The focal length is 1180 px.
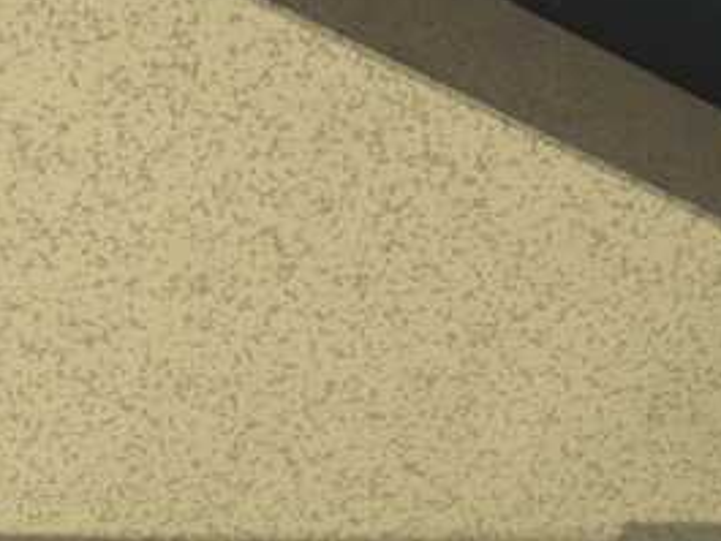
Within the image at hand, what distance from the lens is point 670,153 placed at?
0.518 ft

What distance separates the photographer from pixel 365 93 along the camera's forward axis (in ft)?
0.421

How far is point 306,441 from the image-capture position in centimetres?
15.3

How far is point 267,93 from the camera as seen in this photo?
0.127 metres

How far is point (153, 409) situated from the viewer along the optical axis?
14.8 centimetres

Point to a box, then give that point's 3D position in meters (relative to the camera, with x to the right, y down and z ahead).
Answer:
[93,341], at (-0.033, 0.009, 0.141)

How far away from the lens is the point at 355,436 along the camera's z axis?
0.504 ft
